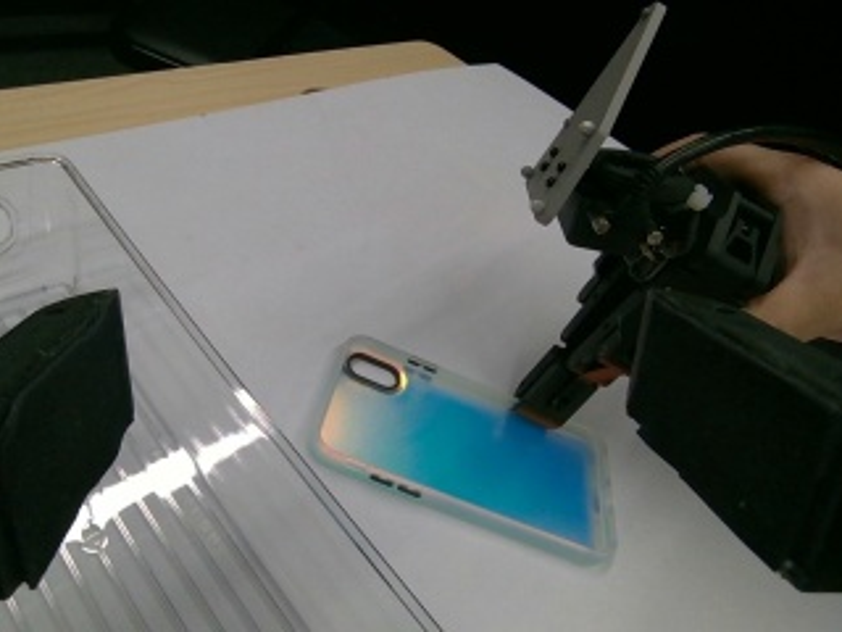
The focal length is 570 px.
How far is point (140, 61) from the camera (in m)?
0.935
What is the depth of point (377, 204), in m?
0.395
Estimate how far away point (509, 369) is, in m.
0.323
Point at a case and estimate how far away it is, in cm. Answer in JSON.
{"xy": [464, 446], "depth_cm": 27.8}
